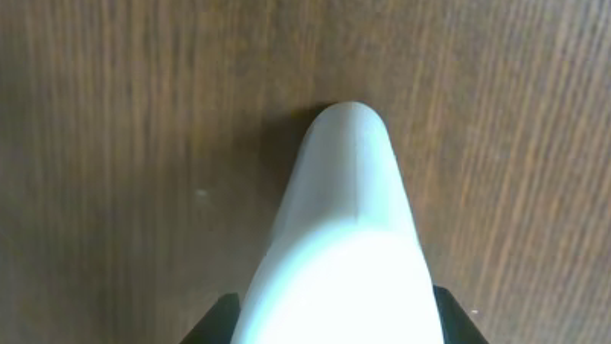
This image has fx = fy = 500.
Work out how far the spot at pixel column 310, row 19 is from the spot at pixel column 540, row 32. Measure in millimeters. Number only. 66
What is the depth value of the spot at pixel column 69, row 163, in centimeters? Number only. 17.0
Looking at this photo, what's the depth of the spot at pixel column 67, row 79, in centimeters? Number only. 16.0
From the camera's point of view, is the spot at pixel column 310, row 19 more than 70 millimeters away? Yep.
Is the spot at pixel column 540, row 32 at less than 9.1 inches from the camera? Yep.
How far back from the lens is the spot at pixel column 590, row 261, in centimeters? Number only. 15.9
